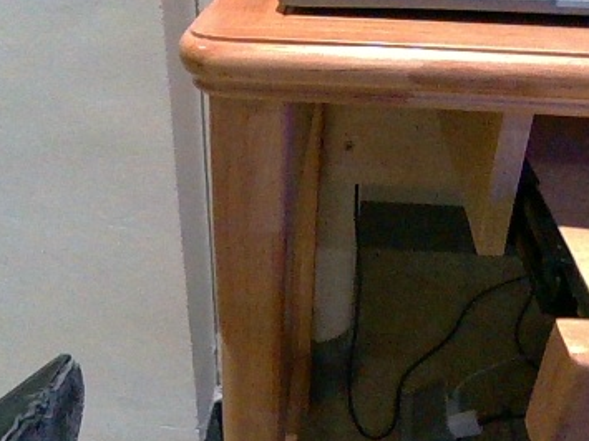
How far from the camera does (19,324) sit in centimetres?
77.9

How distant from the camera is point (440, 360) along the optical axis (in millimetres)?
1236

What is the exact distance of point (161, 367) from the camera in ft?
2.622

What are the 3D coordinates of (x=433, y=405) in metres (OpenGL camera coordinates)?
(0.237, -0.315, -1.116)

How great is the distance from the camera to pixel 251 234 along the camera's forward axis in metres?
0.343

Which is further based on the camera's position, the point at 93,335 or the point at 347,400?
the point at 347,400

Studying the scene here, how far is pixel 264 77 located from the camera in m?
0.285

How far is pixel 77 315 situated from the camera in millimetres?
765

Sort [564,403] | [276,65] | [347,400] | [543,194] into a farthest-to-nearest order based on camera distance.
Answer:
[347,400]
[543,194]
[276,65]
[564,403]

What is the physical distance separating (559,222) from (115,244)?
1.683ft

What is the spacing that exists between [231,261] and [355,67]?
0.424ft

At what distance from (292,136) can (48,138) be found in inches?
15.88

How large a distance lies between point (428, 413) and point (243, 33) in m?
0.937

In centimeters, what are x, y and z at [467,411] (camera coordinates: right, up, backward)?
(28.5, -31.7, -108.6)

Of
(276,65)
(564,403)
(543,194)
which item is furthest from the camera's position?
(543,194)

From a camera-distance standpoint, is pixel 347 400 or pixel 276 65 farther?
pixel 347 400

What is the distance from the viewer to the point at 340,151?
2.748 feet

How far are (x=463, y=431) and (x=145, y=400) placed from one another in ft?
1.719

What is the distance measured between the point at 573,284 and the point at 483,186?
0.243 ft

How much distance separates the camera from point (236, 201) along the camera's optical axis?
333 millimetres

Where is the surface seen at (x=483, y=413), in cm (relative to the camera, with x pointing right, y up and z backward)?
(32.3, -33.0, -112.1)

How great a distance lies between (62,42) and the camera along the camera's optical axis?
0.603 meters

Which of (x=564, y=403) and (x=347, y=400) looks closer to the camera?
(x=564, y=403)
